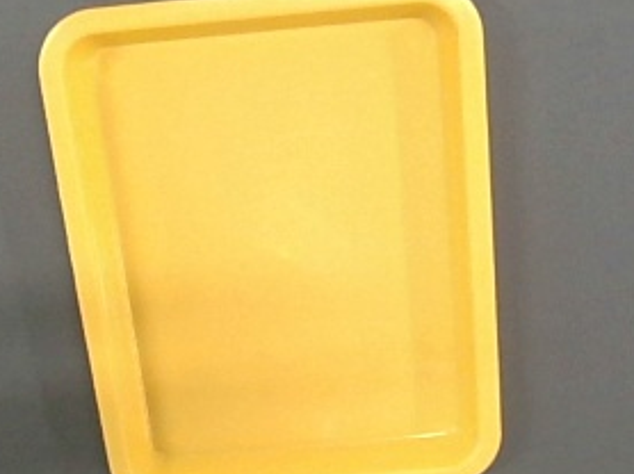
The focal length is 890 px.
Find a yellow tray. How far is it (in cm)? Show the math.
Location: (274, 153)
Endpoints: (74, 263), (492, 226)
Apparent span = sqrt((492 - 74)^2 + (263 - 226)^2) = 420 px
True span ≈ 26.4 cm
Depth = focal length * true span / apparent span = 890 * 26.4 / 420 = 55.9 cm
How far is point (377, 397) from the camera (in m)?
0.611
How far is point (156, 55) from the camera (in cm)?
54.8
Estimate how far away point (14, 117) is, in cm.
56.3
